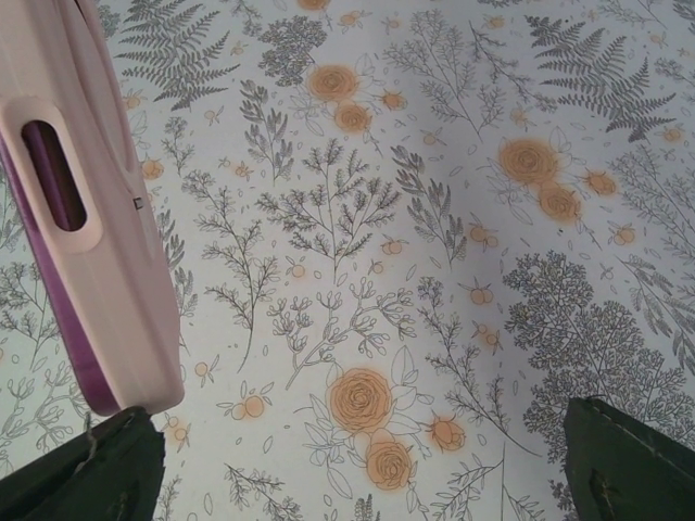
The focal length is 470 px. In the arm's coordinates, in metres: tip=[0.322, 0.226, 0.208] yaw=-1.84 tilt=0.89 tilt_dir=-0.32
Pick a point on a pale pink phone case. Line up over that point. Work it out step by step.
Pale pink phone case: pixel (38, 59)
Going straight down, the gripper lands at: (351, 468)
Error right in the picture ≈ -0.055 m
Error up in the picture ≈ 0.053 m
Picture right, in the arm's axes = (cos(yaw), sin(yaw)) = (cos(-1.84), sin(-1.84)) = (-0.266, -0.964)
Picture up, in the arm's axes = (-sin(yaw), cos(yaw)) = (0.964, -0.266)
Move = error right × picture right + error up × picture up = -0.055 × (-0.266, -0.964) + 0.053 × (0.964, -0.266) = (0.066, 0.039) m
New position = tip + move = (0.322, 0.226) + (0.066, 0.039) = (0.388, 0.265) m
Length of the move = √(0.066² + 0.039²) = 0.077 m
Lined up to begin with (within 0.02 m)? 0.077 ≥ 0.02, so no
